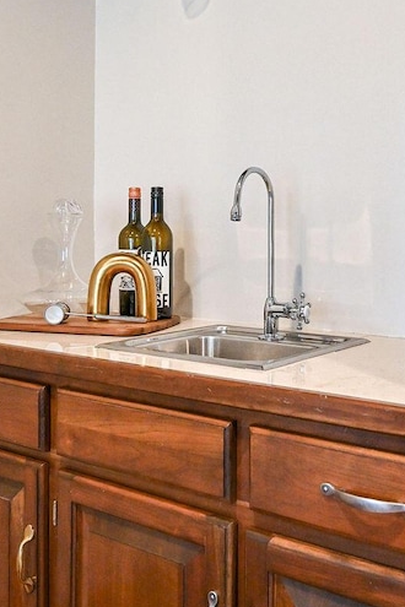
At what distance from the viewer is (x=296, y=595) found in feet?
3.71

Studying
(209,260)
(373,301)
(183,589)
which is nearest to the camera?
(183,589)

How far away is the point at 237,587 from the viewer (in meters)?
1.20

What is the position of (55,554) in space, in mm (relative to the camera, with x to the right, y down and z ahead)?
(-276, 470, 1474)

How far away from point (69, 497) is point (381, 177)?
36.3 inches

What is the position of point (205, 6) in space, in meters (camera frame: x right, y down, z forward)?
(0.01, -0.79, 1.89)

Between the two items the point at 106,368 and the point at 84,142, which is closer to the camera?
the point at 106,368

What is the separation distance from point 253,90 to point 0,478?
107cm

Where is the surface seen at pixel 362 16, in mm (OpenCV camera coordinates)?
(363, -650, 1612)

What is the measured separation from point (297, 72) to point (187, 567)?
1115 millimetres

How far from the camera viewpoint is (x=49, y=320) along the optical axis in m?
1.73

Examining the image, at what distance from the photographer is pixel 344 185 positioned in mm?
1675

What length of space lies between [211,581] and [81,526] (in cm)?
32

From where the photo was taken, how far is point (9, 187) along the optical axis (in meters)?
1.96

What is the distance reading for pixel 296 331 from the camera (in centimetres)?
172

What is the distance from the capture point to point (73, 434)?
4.67ft

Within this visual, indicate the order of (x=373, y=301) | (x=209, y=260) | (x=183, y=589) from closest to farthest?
(x=183, y=589), (x=373, y=301), (x=209, y=260)

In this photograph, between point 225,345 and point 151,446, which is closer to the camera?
point 151,446

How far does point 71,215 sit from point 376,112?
0.89 meters

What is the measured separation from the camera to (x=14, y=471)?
1.55m

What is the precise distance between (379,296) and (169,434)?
637 mm

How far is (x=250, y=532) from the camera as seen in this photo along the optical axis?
3.86 ft

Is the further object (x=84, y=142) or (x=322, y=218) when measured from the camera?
(x=84, y=142)
